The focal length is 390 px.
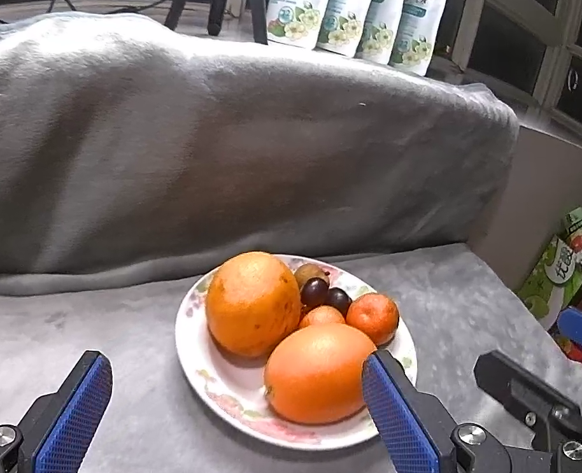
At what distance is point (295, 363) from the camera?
0.722 feet

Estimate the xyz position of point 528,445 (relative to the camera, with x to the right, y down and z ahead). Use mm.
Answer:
(205, 167, 247)

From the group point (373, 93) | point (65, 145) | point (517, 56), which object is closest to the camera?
point (65, 145)

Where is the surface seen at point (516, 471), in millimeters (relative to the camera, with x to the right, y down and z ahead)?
(54, 52, 67)

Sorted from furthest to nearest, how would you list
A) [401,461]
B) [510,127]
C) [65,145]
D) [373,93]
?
[510,127]
[373,93]
[65,145]
[401,461]

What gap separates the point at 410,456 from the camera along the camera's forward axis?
0.263 ft

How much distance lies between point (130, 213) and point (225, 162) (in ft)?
0.27

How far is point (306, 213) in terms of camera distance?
376mm

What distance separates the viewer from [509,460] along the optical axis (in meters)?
0.07

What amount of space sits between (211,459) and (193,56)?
268 millimetres

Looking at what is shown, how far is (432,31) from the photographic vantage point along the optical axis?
49.3 centimetres

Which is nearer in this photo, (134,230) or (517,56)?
(134,230)

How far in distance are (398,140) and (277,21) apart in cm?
22.8

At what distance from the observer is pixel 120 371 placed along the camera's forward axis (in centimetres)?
24.0

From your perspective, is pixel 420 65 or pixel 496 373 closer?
pixel 496 373

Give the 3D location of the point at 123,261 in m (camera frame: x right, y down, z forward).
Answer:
(-0.145, 0.022, 0.317)

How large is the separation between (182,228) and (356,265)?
0.619 ft

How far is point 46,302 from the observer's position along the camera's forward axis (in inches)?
10.59

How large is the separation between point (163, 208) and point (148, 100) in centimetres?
8.8

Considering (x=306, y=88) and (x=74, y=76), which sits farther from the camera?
(x=306, y=88)

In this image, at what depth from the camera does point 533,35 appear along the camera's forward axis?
139.0 cm

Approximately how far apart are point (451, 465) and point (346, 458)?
18.4cm

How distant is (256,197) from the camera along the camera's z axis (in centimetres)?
33.3
